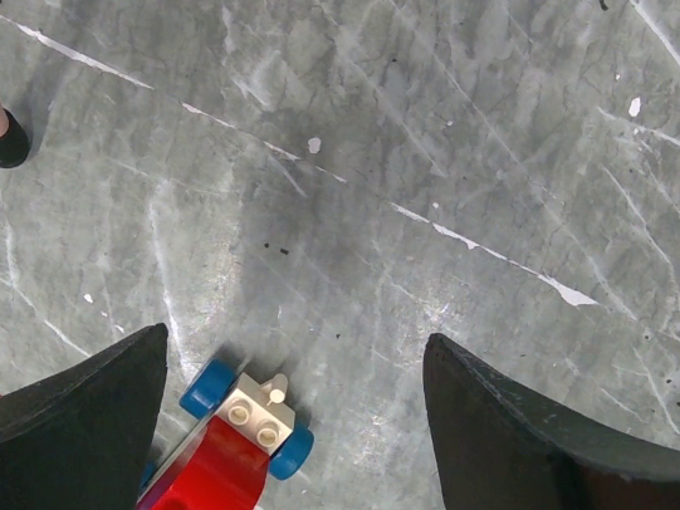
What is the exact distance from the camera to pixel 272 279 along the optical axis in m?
0.253

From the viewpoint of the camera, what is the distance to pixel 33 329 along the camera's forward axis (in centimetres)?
25.3

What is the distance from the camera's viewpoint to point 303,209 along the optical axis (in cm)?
24.8

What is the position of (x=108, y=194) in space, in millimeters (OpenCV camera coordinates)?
(-106, -28, 244)

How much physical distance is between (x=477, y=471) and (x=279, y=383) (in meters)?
0.156

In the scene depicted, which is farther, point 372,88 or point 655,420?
point 655,420

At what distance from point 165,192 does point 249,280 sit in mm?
55

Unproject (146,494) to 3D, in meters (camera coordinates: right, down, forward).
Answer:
(-0.082, 0.101, 0.220)

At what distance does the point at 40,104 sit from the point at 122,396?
0.180 meters

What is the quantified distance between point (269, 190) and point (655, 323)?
7.62 inches

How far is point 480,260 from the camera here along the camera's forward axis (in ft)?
0.837

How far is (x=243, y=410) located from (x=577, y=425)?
0.563 ft

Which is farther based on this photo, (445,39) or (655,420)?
(655,420)

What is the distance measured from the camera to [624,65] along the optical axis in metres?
0.244

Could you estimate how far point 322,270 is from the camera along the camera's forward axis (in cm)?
25.3

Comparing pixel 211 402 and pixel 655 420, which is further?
pixel 655 420

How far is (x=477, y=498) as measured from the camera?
0.325ft

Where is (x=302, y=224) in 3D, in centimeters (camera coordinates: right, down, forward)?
(-1.8, -1.4, 24.9)

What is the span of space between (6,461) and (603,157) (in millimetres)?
253

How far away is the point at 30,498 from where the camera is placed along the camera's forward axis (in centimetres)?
7.6

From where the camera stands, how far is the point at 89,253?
24.8cm
